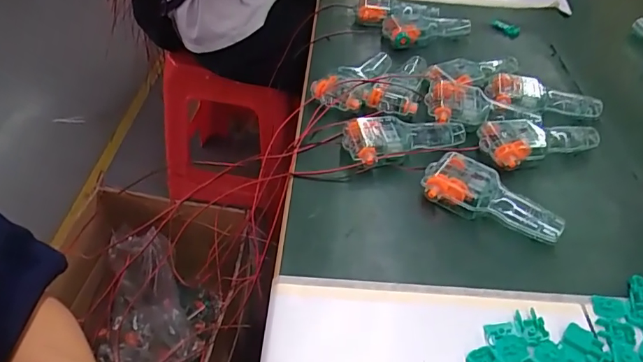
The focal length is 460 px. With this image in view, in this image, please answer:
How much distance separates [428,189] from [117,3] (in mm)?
1531

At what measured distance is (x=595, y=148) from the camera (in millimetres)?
489

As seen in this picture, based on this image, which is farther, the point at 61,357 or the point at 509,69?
the point at 509,69

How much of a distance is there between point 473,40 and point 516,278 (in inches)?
16.67

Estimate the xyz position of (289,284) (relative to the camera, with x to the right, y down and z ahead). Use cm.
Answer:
(-2.6, 8.2, 36.7)

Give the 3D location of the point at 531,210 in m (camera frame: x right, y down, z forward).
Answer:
(0.181, 0.025, 0.397)

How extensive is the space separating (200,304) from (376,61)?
0.660 metres

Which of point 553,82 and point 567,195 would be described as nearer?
point 567,195

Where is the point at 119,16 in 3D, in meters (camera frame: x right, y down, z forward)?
(-0.704, -0.573, 1.612)

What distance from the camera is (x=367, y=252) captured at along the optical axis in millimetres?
388

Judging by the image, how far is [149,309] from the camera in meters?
0.956

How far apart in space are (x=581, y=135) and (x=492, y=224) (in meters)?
0.164

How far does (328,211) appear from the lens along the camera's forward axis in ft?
1.393

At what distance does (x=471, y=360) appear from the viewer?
1.059ft

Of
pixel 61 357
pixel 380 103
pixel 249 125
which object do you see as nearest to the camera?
pixel 61 357

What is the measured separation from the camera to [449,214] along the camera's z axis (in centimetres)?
42.6

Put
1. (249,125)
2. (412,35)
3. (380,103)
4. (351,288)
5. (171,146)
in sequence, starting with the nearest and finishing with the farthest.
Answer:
(351,288) → (380,103) → (412,35) → (171,146) → (249,125)

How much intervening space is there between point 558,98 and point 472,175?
17.9 cm

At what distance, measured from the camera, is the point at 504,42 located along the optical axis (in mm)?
688

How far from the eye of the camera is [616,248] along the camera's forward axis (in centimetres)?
40.3

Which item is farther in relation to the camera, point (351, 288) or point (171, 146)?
point (171, 146)

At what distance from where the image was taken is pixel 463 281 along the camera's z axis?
373mm
